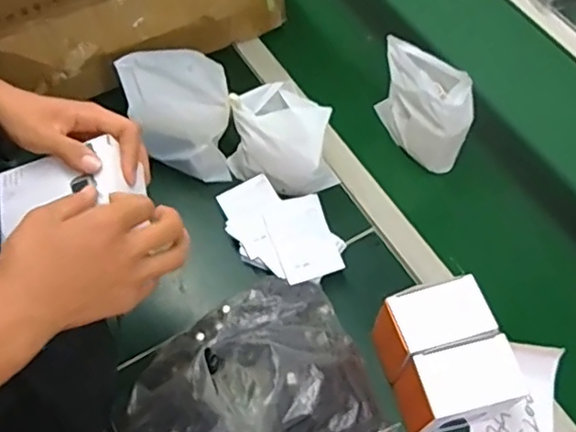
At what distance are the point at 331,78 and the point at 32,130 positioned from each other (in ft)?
2.17

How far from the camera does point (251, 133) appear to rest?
2.496ft

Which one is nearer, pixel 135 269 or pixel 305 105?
pixel 135 269

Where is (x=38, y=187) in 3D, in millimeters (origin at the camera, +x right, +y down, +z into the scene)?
(-216, -25, 517)

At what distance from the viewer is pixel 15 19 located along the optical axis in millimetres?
727

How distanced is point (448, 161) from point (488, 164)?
25.4cm

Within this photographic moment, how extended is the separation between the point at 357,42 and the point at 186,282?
527mm

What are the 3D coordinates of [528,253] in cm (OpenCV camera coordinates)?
(41.0, 6.4, 105.1)

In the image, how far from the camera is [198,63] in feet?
2.45

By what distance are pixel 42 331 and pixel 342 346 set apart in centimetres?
35.0

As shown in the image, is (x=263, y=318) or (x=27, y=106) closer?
(x=27, y=106)

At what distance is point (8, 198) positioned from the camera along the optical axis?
1.712ft

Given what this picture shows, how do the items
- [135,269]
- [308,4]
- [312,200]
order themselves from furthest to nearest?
[308,4]
[312,200]
[135,269]

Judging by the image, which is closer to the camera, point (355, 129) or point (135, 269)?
point (135, 269)

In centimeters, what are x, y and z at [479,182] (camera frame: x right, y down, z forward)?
(33.1, -5.8, 106.8)

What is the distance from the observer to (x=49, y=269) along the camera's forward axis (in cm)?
40.1

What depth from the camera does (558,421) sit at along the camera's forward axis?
2.216 ft

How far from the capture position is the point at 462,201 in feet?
3.57

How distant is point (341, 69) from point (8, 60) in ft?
1.78

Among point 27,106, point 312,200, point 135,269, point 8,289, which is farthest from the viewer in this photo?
point 312,200

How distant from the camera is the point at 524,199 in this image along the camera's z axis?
104.9 cm

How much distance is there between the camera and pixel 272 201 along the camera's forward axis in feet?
2.53

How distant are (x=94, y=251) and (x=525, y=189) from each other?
2.716 feet
